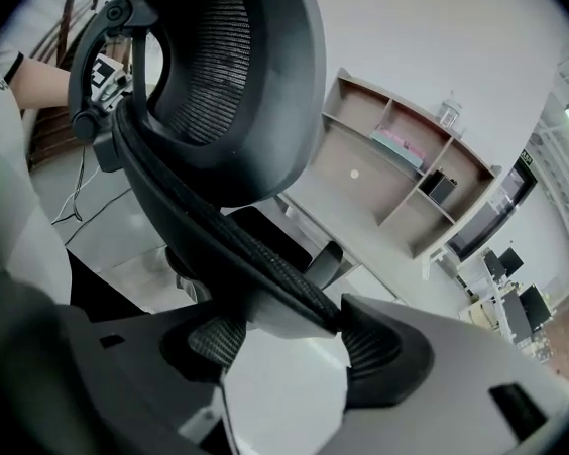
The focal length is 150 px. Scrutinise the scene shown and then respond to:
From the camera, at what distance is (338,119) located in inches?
27.55

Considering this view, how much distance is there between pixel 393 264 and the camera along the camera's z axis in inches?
22.58

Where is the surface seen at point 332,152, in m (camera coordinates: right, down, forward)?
(0.303, -0.475, 0.884)

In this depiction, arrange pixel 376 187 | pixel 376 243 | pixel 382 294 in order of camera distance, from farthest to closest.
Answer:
1. pixel 376 187
2. pixel 376 243
3. pixel 382 294

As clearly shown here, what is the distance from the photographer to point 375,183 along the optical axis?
2.511 ft

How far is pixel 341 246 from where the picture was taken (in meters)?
0.587

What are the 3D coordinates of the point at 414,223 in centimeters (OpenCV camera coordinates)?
(70.1, -1.7, 67.5)

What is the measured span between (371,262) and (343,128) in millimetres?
767

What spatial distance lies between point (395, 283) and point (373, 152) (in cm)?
67.5

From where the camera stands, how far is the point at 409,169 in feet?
1.997

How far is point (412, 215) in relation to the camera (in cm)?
67.1

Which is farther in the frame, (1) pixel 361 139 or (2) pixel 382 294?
(1) pixel 361 139

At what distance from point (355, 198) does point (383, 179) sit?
8.16 inches

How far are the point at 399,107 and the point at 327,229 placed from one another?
691 millimetres

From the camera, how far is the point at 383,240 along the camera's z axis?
0.676 meters

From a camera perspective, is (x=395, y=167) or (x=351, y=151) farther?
(x=351, y=151)

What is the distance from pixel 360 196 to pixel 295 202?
1.505 ft

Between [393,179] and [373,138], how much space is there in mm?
267

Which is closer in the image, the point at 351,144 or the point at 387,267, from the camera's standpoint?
the point at 387,267

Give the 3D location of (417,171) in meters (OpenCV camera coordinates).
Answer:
(0.578, -0.244, 0.511)

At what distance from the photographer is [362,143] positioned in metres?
0.736

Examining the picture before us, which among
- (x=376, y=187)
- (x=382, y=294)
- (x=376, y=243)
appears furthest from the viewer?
(x=376, y=187)

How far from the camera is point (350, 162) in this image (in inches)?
32.55
